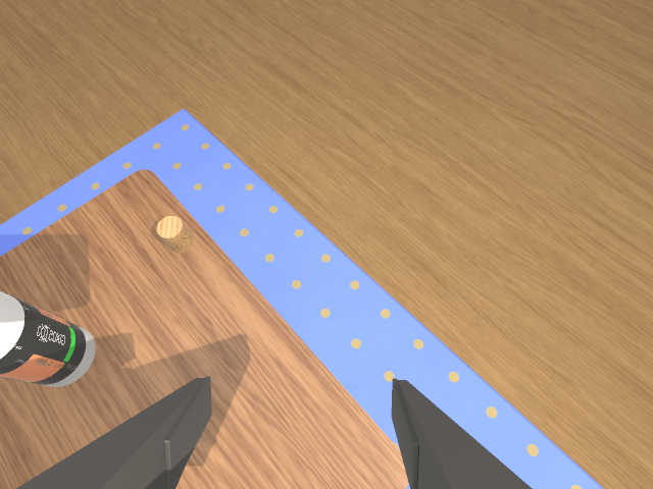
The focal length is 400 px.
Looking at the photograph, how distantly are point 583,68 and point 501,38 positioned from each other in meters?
0.345

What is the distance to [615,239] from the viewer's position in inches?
49.41

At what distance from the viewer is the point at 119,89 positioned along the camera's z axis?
154.9 cm

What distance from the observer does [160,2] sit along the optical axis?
1.786 meters

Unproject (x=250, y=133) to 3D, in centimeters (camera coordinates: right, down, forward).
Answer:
(-27.8, -40.4, 144.9)

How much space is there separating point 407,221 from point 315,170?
1.189 feet

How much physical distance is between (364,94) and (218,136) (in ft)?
1.897

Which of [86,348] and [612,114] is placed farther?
[612,114]

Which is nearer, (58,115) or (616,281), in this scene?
(616,281)

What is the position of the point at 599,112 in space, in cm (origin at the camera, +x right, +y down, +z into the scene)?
(102.5, -49.6, 149.0)

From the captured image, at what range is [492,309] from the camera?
1.157 m

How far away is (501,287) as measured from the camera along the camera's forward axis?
1.185 m

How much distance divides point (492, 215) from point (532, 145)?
35.1cm

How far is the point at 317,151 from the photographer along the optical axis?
141.3 cm

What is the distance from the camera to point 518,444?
30.2 cm

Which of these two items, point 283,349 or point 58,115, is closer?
point 283,349

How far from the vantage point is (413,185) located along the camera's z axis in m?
1.347

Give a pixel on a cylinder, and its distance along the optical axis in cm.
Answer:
(174, 233), 34.8 cm
